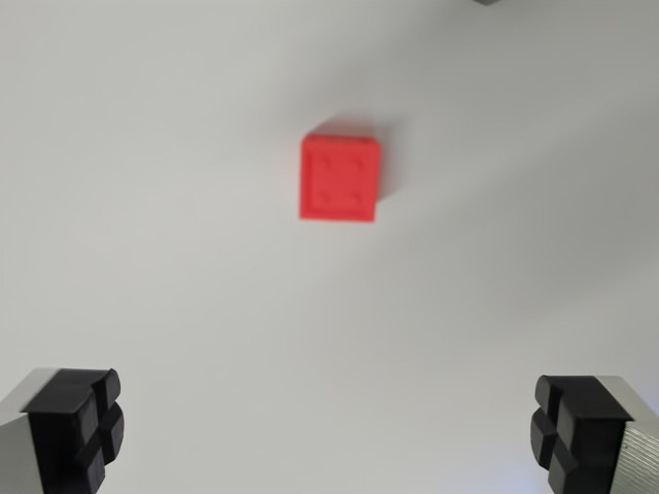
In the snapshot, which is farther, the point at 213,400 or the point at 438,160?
the point at 213,400

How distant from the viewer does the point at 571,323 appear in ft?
1.458

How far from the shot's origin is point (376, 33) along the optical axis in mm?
378

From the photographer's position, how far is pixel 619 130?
1.299 feet

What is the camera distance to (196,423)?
1.562ft

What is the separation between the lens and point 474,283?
0.434 m

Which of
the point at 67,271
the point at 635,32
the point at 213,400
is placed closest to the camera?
the point at 635,32

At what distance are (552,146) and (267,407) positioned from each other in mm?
324

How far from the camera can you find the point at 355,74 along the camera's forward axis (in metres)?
0.386

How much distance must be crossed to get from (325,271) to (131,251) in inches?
6.29

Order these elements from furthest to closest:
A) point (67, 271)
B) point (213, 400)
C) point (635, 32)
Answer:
point (213, 400) > point (67, 271) > point (635, 32)

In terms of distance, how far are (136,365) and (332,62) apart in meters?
0.304

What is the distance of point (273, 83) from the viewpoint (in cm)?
38.9

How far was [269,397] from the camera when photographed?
0.468 metres

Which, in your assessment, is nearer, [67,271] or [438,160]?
[438,160]

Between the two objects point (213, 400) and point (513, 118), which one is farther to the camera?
point (213, 400)

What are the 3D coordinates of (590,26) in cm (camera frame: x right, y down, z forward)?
(18.1, -15.9, 37.5)

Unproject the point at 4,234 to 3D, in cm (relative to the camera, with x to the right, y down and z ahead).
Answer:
(-26.9, -1.2, 42.5)

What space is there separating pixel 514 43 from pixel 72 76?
324 millimetres

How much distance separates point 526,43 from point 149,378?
409 mm

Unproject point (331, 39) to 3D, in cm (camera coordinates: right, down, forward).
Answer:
(-0.4, -15.1, 37.9)

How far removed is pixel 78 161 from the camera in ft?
1.335

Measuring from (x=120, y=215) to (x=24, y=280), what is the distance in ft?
0.338
